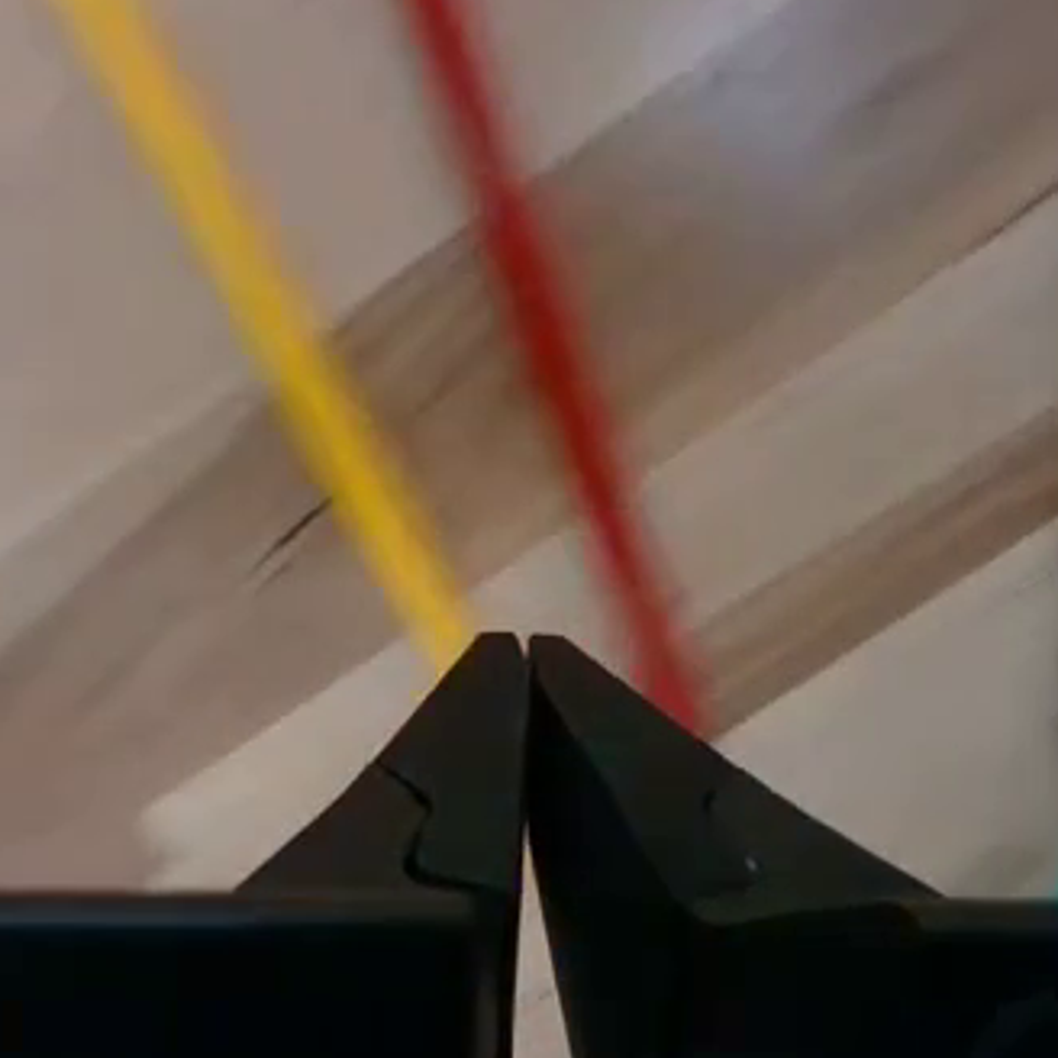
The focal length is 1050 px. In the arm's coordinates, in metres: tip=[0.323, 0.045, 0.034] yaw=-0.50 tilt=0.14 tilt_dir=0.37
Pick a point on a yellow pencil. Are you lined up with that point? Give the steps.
Yellow pencil: pixel (249, 288)
Spot straight below the gripper: (484, 560)
Error right in the picture: about -0.032 m
Error up in the picture: about 0.040 m
Picture right, in the arm's axes = (cos(yaw), sin(yaw)) = (cos(-0.50), sin(-0.50)) = (0.878, -0.479)
Picture up, in the arm's axes = (-sin(yaw), cos(yaw)) = (0.479, 0.878)
Move = error right * picture right + error up * picture up = -0.032 * (0.878, -0.479) + 0.040 * (0.479, 0.878) = (-0.009, 0.050) m
Goal = tip + move = (0.323, 0.045) + (-0.009, 0.050) = (0.314, 0.095) m
Length of the move = sqrt((-0.009)^2 + 0.050^2) = 0.051 m
Lined up (within 0.02 m)? 0.051 >= 0.02, so no
